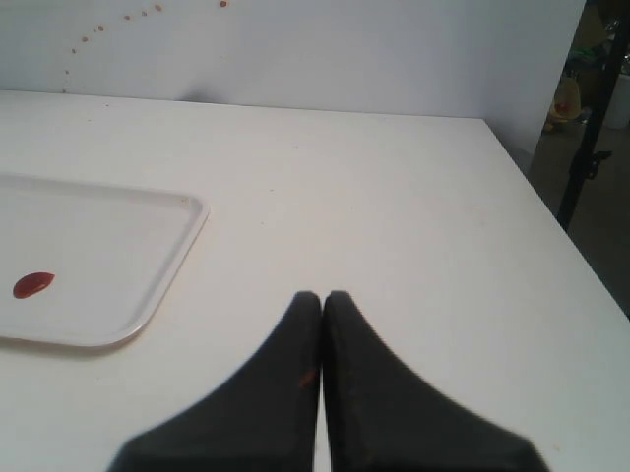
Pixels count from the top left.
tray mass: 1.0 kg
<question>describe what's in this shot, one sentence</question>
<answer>A dark gripper points over a mostly bare white surface with a pale, rounded-corner tray on the left that has a dark red spot on it, and a dim cluttered background at the upper right.</answer>
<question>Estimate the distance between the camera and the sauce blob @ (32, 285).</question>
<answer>Seen from the camera, the sauce blob @ (32, 285) lies at a depth of 36.3 cm.</answer>
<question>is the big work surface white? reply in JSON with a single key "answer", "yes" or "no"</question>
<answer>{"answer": "yes"}</answer>
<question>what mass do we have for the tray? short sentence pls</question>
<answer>The tray's mass is 1.0 kg.</answer>
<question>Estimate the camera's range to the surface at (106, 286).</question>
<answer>The camera's distance to the surface at (106, 286) comes out to 36.7 cm.</answer>
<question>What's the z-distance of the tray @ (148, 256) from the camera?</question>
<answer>Looking through the camera, the tray @ (148, 256) is about 40.1 cm away.</answer>
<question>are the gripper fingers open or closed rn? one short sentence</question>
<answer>The gripper fingers look closed together.</answer>
